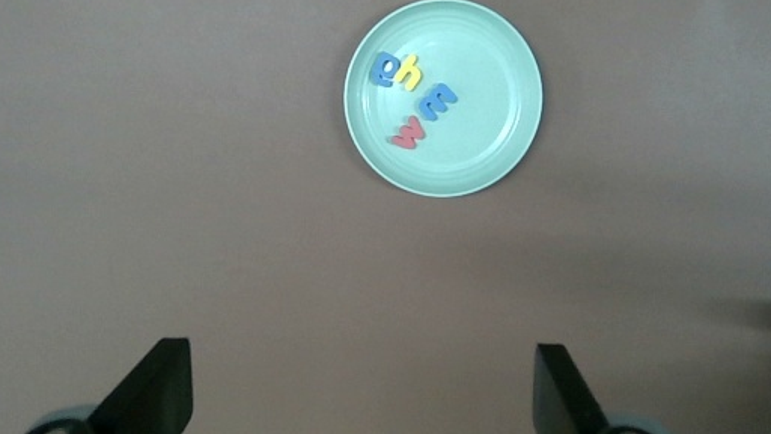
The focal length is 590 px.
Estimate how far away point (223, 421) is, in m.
0.659
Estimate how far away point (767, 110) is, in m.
0.602
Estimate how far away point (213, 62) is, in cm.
61.8
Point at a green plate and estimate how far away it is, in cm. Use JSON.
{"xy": [472, 128], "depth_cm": 61.0}
